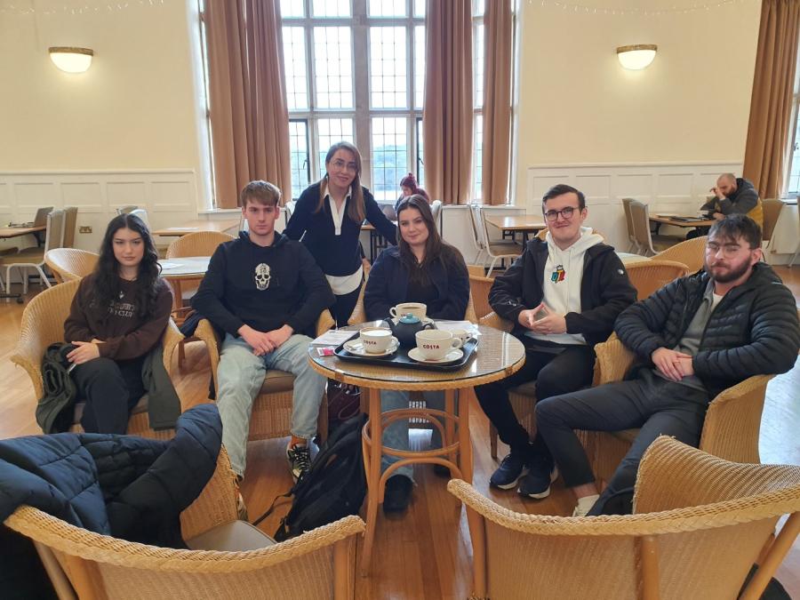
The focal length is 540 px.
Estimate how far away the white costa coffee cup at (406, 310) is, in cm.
179.2
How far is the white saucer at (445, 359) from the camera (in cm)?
154.7
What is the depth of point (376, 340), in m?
1.56
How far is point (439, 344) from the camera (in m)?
1.50
